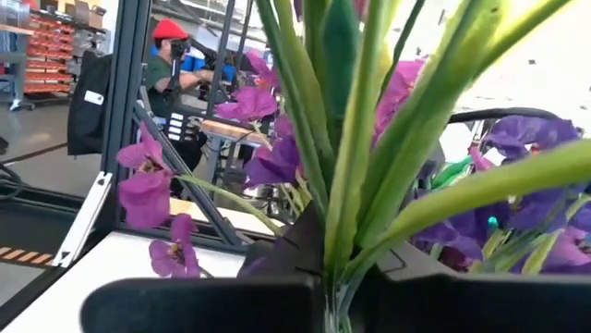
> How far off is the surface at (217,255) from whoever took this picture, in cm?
roughly 48.4 cm
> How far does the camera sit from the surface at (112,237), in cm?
roughly 45.8 cm
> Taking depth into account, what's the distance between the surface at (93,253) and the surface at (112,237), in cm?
roughly 4.4 cm
